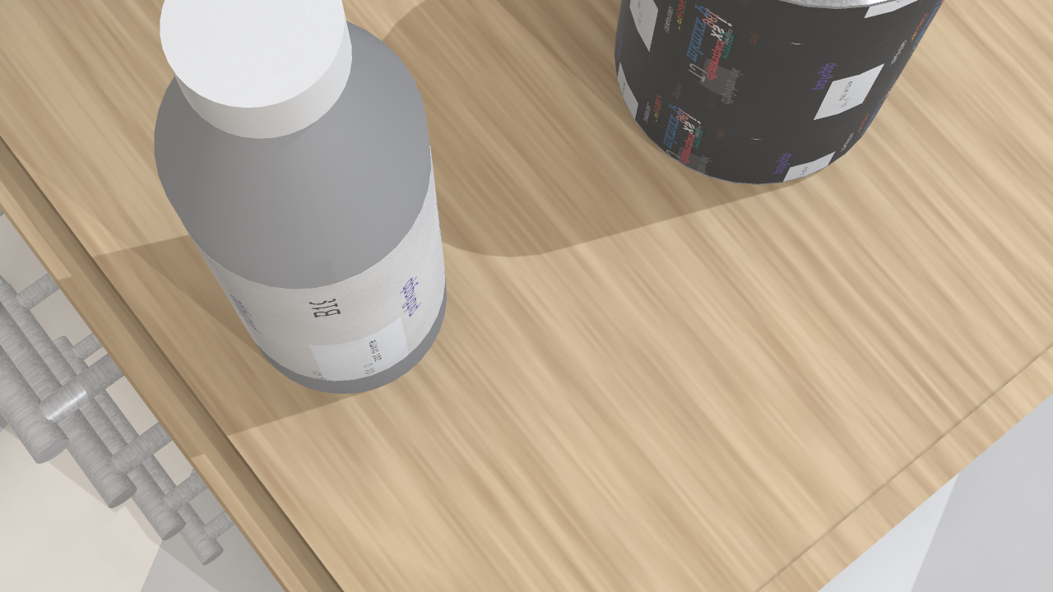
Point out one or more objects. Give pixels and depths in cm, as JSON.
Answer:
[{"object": "bottle", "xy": [304, 185], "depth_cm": 27.3}]

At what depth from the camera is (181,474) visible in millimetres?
734

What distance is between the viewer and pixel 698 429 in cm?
39.2

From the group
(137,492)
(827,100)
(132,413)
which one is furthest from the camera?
(132,413)

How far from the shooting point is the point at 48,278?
0.62m

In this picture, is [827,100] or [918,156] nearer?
[827,100]

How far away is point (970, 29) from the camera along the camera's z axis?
42.5cm

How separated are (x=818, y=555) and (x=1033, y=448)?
401 millimetres

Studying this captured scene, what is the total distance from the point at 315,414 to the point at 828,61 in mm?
156

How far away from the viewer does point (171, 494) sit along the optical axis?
0.60m

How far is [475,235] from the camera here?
1.332 feet

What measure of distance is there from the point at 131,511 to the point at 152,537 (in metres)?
0.02

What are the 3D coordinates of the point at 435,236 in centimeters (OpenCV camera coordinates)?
(-2.0, -1.3, 34.0)

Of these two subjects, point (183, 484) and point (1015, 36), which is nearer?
point (1015, 36)

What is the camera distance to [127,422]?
692 mm

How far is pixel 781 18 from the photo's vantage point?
31.7cm

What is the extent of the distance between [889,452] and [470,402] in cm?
10.7

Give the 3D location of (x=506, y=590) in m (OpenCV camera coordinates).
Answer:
(-0.005, 0.073, 0.380)
